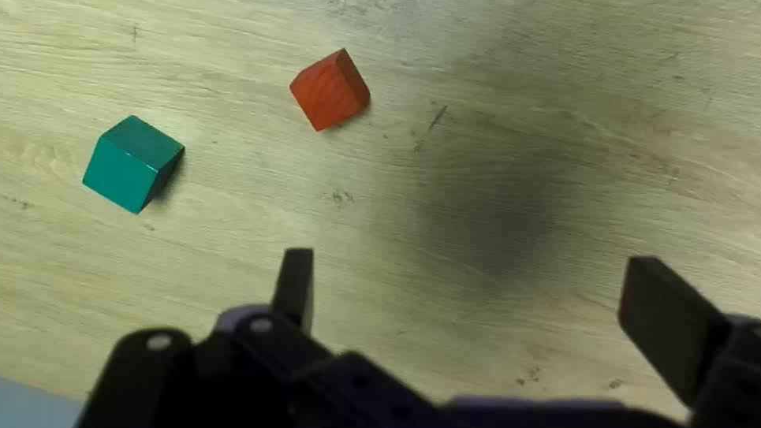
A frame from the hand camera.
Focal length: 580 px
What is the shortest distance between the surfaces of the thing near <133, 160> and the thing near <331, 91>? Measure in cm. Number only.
12.0
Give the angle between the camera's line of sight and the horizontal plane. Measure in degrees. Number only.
60
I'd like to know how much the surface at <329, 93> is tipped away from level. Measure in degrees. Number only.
7
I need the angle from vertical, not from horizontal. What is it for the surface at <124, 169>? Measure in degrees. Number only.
88
